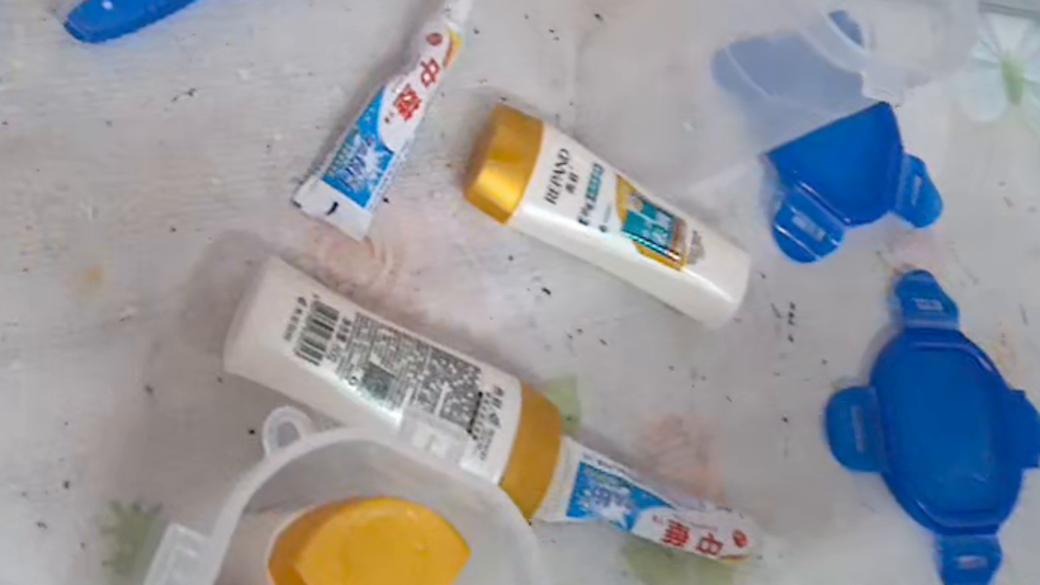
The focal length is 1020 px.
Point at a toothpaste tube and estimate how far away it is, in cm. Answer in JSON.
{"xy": [341, 195], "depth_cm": 36.0}
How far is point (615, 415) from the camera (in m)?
0.386
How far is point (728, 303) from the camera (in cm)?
39.4
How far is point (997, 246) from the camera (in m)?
0.501
